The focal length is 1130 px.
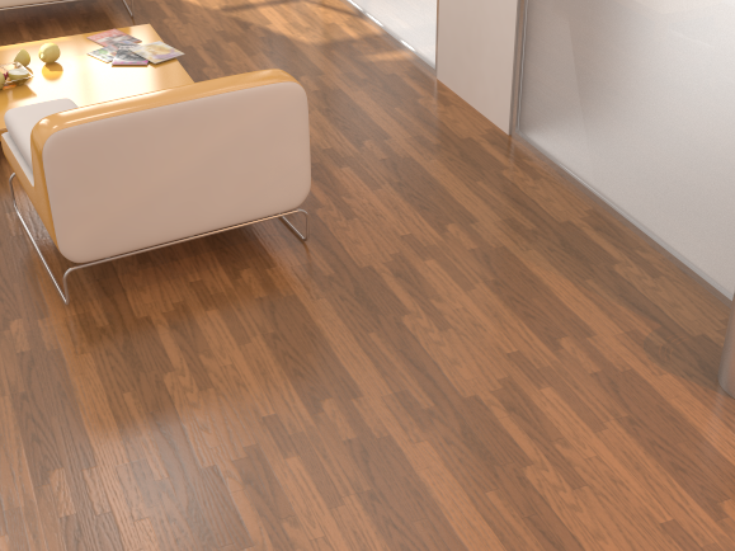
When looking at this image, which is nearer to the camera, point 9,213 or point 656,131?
point 656,131

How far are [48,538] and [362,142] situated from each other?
2.47 meters

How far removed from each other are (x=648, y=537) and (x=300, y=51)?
141 inches

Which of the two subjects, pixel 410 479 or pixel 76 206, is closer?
pixel 410 479

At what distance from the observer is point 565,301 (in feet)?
12.4

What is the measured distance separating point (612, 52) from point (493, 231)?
0.76m

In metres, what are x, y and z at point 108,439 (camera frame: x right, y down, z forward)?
(-0.74, 0.47, 3.17)

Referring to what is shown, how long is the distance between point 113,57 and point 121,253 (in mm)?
1871

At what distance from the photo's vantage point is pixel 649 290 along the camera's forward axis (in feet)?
12.5

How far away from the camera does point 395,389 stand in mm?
3367

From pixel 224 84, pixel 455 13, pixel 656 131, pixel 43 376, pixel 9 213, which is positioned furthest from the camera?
pixel 455 13

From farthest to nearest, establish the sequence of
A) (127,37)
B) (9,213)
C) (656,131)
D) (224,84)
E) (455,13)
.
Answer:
(127,37) > (455,13) > (9,213) > (656,131) > (224,84)

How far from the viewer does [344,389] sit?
3.37 m

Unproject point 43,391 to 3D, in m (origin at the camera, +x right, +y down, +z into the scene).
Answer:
(-0.98, 0.35, 3.36)

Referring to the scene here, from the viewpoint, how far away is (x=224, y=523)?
2.89 meters

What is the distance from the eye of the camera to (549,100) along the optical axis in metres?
4.53

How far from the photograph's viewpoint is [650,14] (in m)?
3.80

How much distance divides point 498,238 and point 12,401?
181 centimetres

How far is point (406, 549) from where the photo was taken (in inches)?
111

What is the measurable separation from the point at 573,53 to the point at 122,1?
3176 millimetres

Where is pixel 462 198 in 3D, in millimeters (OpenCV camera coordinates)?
(367, -297, 4385)

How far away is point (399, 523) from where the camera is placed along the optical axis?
9.48 ft

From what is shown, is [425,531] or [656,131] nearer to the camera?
[425,531]
